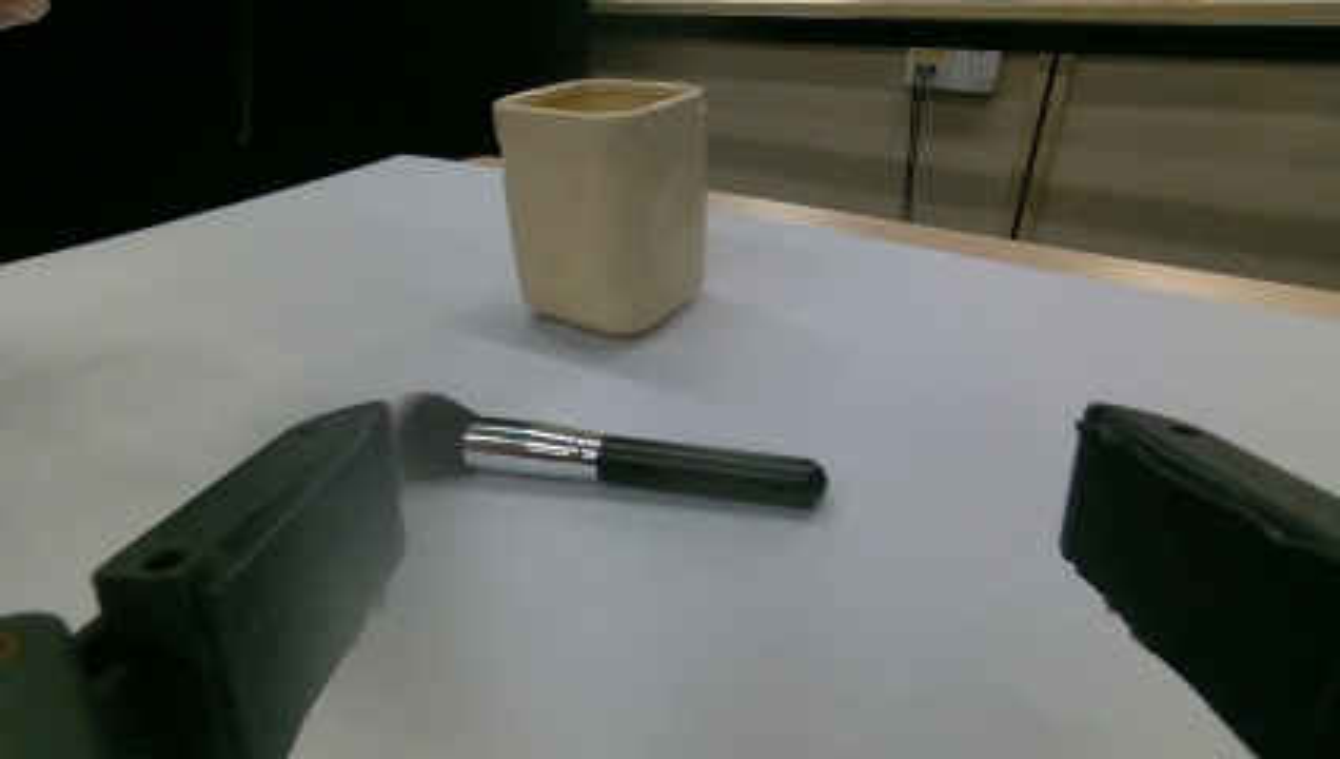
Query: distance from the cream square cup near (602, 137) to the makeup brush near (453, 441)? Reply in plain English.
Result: Estimated: 0.140 m.
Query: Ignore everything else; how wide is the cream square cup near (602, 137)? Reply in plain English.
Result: That'd be about 0.095 m.
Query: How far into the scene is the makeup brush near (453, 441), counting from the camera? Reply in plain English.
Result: About 0.255 m from the camera.
